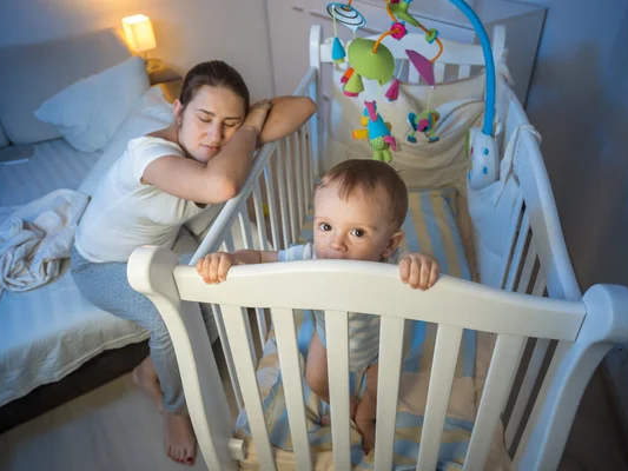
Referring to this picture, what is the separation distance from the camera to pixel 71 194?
171 centimetres

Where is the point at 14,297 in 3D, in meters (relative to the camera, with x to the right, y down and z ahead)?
(-0.89, 0.18, 1.44)

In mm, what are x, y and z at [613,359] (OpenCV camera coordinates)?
(900, 374, 1438)

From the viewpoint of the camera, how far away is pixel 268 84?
3249mm

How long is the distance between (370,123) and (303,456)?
82 centimetres

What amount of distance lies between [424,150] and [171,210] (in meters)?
0.88

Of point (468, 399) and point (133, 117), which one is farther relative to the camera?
point (133, 117)

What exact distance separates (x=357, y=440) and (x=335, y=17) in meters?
0.91

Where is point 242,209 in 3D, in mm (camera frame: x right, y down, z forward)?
(-155, -57, 1037)

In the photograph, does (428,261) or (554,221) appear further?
(554,221)

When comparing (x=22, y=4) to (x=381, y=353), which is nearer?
(x=381, y=353)

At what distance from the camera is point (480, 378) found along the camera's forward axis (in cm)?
110

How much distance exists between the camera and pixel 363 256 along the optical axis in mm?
903

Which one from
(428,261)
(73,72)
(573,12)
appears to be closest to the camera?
(428,261)

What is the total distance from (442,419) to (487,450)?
11 cm

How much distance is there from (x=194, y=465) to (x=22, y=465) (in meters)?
0.51

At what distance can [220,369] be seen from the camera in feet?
5.28

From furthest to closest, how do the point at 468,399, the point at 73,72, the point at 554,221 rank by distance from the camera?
the point at 73,72 → the point at 468,399 → the point at 554,221

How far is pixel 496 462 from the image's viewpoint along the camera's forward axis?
2.98ft

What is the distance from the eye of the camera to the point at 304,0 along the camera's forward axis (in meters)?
2.63

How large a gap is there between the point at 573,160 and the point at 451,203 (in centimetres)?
45

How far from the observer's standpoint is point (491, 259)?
1.29 metres

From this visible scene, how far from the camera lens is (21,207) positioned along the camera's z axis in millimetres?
1761
